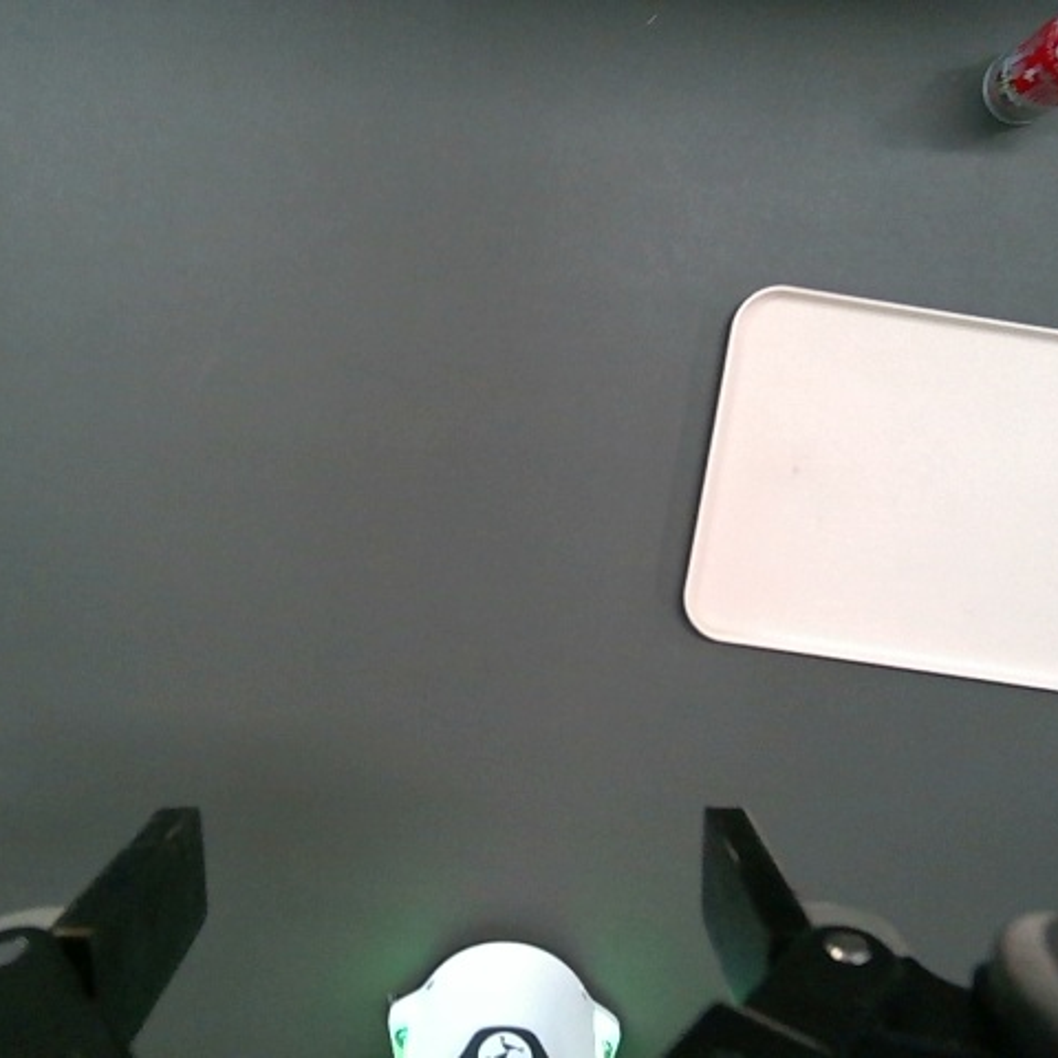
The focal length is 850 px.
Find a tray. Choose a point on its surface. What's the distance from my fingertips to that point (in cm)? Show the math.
Where the fingertips would meet: pixel (443, 822), depth ~ 15.5 cm
Tray: pixel (951, 494), depth ~ 62.2 cm
Forward = object depth - fingertip depth = 62.2 - 15.5 = 46.7 cm
Right of the fingertips ~ 34.4 cm
Down from the fingertips ~ -7.9 cm
Distance = sqrt(forward**2 + right**2 + down**2) = sqrt(46.7**2 + 34.4**2 + (-7.9)**2) = 58.5 cm
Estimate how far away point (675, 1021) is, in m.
0.672
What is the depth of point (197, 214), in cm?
59.9
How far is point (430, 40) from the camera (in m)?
0.588
